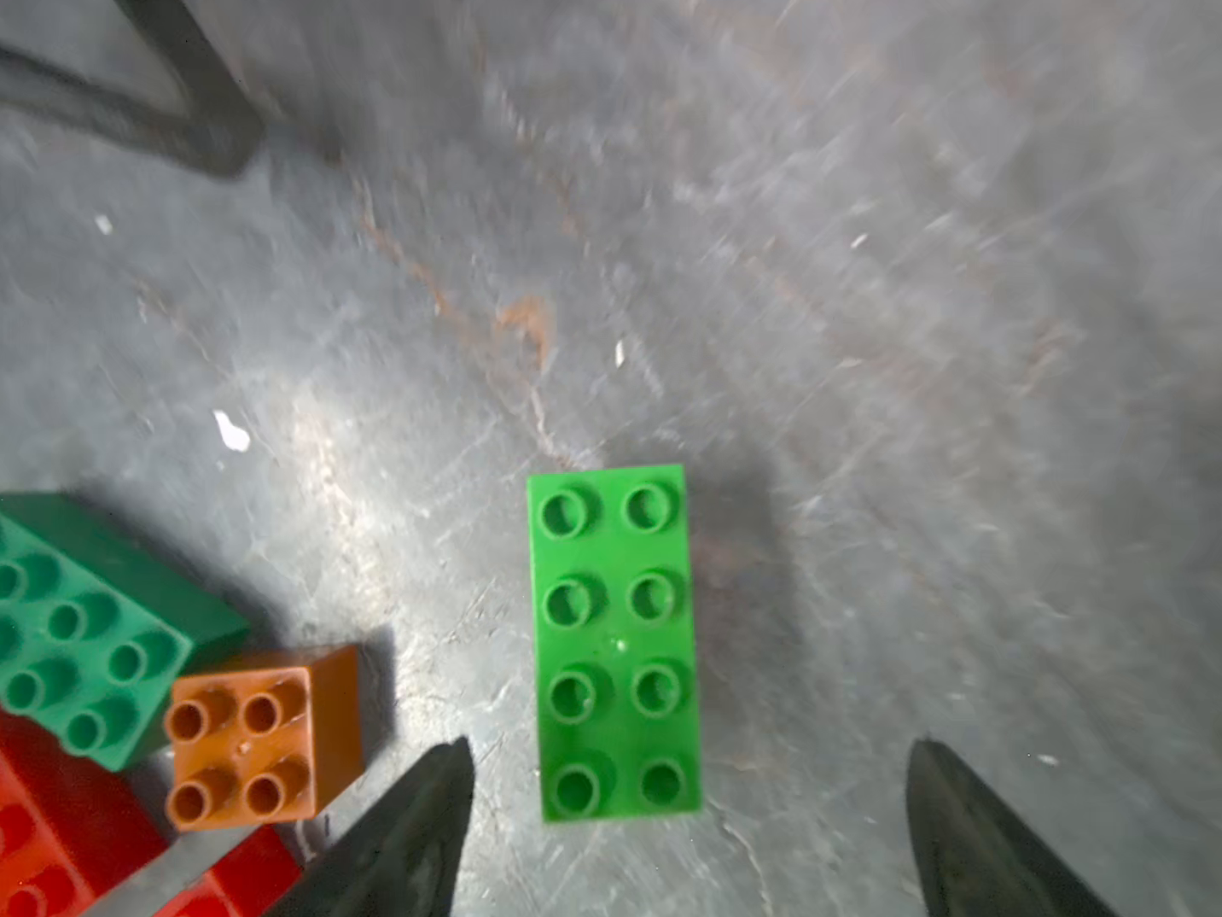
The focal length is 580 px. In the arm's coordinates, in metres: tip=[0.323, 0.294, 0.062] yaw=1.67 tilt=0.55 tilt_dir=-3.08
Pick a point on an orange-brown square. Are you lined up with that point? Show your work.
Orange-brown square: pixel (261, 737)
Going straight down, the gripper lands at: (693, 730)
Error right in the picture ≈ -0.098 m
Error up in the picture ≈ -0.009 m
Picture right, in the arm's axes = (cos(yaw), sin(yaw)) = (cos(1.67), sin(1.67)) = (-0.099, 0.995)
Picture up, in the arm's axes = (-sin(yaw), cos(yaw)) = (-0.995, -0.099)
Move = error right × picture right + error up × picture up = -0.098 × (-0.099, 0.995) + (-0.009) × (-0.995, -0.099) = (0.019, -0.097) m
Target = tip + move = (0.323, 0.294) + (0.019, -0.097) = (0.342, 0.197) m
Distance to move = √(0.019² + (-0.097)²) = 0.099 m
Lined up (within 0.02 m)? 0.099 ≥ 0.02, so no
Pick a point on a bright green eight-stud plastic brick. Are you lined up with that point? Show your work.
Bright green eight-stud plastic brick: pixel (614, 642)
Going straight down, the gripper lands at: (693, 730)
Error right in the picture ≈ -0.016 m
Error up in the picture ≈ 0.016 m
Picture right, in the arm's axes = (cos(yaw), sin(yaw)) = (cos(1.67), sin(1.67)) = (-0.099, 0.995)
Picture up, in the arm's axes = (-sin(yaw), cos(yaw)) = (-0.995, -0.099)
Move = error right × picture right + error up × picture up = -0.016 × (-0.099, 0.995) + 0.016 × (-0.995, -0.099) = (-0.014, -0.018) m
Target = tip + move = (0.323, 0.294) + (-0.014, -0.018) = (0.309, 0.276) m
Distance to move = √((-0.014)² + (-0.018)²) = 0.023 m
Lined up (within 0.02 m)? 0.023 ≥ 0.02, so no
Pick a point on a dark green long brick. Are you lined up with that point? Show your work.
Dark green long brick: pixel (57, 619)
Going straight down, the gripper lands at: (693, 730)
Error right in the picture ≈ -0.144 m
Error up in the picture ≈ 0.016 m
Picture right, in the arm's axes = (cos(yaw), sin(yaw)) = (cos(1.67), sin(1.67)) = (-0.099, 0.995)
Picture up, in the arm's axes = (-sin(yaw), cos(yaw)) = (-0.995, -0.099)
Move = error right × picture right + error up × picture up = -0.144 × (-0.099, 0.995) + 0.016 × (-0.995, -0.099) = (-0.002, -0.145) m
Target = tip + move = (0.323, 0.294) + (-0.002, -0.145) = (0.321, 0.149) m
Distance to move = √((-0.002)² + (-0.145)²) = 0.145 m
Lined up (within 0.02 m)? 0.145 ≥ 0.02, so no
